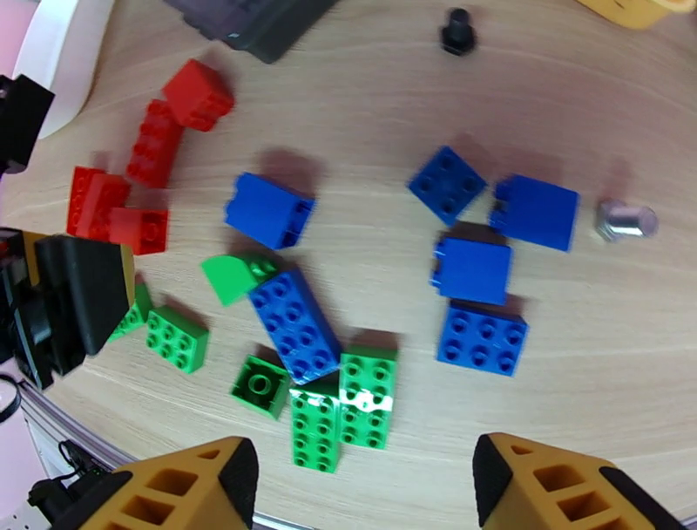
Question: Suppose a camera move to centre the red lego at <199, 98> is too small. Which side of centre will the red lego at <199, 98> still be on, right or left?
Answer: left

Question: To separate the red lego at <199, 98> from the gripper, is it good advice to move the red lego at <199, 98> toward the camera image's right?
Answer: no

